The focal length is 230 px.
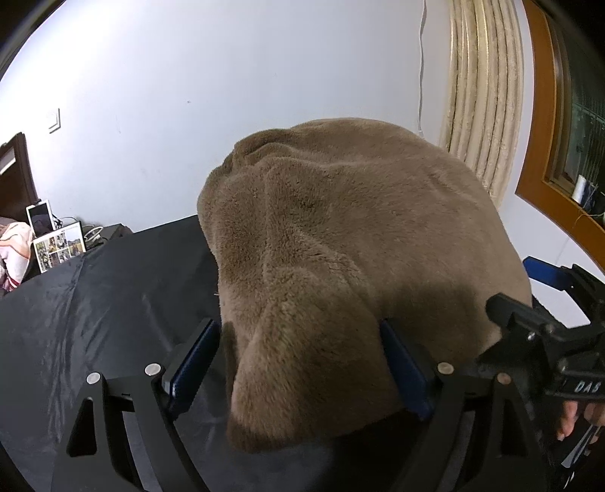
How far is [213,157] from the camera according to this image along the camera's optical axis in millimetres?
724

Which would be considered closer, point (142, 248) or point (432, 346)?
point (432, 346)

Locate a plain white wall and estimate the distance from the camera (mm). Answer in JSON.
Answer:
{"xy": [235, 95], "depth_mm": 611}

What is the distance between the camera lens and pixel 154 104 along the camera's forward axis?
1.790 feet

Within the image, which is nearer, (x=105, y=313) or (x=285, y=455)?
(x=285, y=455)

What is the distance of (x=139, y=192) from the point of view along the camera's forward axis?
710 millimetres

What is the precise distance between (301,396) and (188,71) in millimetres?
870

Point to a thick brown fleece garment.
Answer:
(340, 273)

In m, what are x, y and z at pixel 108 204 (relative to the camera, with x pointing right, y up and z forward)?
(-0.757, 0.216, 0.688)

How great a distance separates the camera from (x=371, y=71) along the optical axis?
2.079ft

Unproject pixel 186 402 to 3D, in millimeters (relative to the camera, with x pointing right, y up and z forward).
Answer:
(-39, -51, 64)

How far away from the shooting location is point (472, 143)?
726 mm

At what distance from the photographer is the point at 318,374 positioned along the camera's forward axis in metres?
0.075

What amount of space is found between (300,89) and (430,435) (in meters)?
0.871

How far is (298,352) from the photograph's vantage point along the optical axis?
7.5 centimetres

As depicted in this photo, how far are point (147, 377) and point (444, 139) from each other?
125.5 cm

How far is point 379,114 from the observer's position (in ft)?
2.464

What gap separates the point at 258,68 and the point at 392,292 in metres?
0.810

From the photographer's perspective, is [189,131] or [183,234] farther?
[189,131]

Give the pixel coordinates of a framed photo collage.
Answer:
(59, 252)

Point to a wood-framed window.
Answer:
(545, 125)
